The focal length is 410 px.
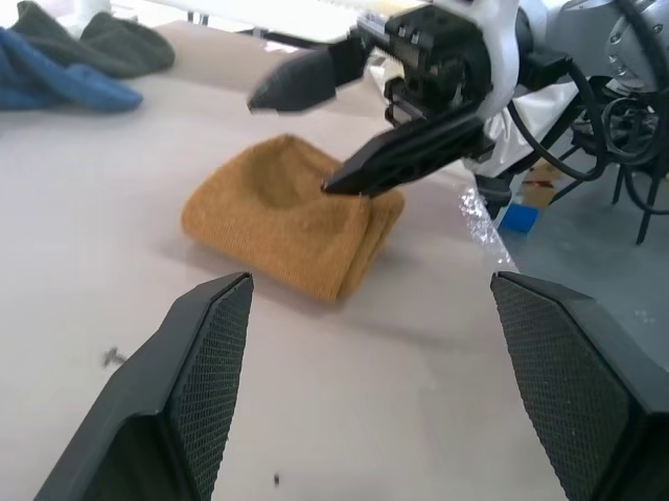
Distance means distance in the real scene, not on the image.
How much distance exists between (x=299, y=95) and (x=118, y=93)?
155 millimetres

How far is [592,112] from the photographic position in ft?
0.747

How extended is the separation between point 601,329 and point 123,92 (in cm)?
33.0

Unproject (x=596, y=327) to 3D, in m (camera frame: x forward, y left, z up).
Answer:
(0.070, -0.045, -0.013)

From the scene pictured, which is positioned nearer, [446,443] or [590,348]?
[590,348]

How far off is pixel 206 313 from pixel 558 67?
227 millimetres

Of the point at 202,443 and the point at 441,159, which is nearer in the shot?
the point at 202,443

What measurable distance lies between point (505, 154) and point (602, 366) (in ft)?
2.655

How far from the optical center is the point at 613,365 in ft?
0.205

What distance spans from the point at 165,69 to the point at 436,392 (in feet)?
1.309

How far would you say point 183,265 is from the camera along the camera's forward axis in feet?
0.592

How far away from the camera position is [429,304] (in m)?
0.193

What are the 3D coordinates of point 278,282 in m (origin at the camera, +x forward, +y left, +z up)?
(0.184, 0.025, -0.013)

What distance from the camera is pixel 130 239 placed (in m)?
0.187

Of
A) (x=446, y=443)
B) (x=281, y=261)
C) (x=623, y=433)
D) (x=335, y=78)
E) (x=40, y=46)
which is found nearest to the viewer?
(x=623, y=433)

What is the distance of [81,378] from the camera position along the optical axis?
128 millimetres

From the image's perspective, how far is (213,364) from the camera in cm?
7.2

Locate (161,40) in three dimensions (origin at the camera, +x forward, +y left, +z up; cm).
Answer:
(40.4, 17.1, 21.2)

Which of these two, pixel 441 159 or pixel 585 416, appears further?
pixel 441 159

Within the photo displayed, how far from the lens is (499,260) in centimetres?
23.9

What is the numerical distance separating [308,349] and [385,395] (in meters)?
0.033

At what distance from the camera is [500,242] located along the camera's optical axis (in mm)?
257

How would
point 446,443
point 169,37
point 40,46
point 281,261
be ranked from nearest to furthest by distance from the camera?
point 446,443 < point 281,261 < point 40,46 < point 169,37
